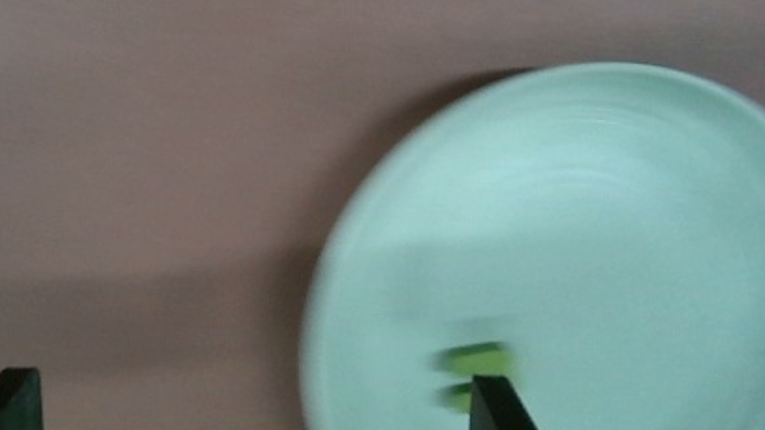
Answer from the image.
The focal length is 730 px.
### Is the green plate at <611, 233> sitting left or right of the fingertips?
Going by the photo, right.

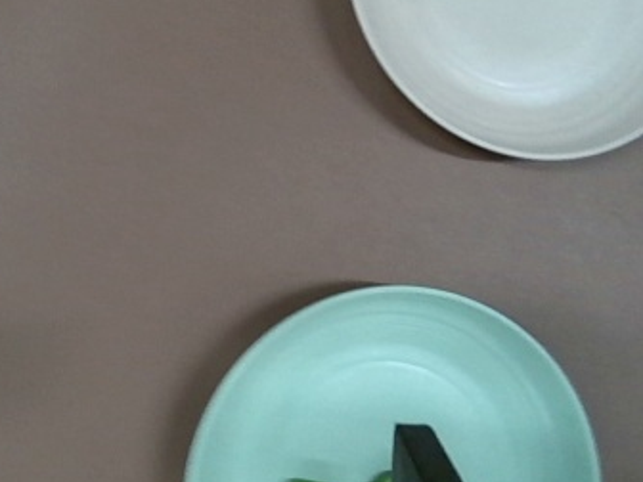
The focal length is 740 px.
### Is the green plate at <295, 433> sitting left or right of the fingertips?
Going by the photo, right.

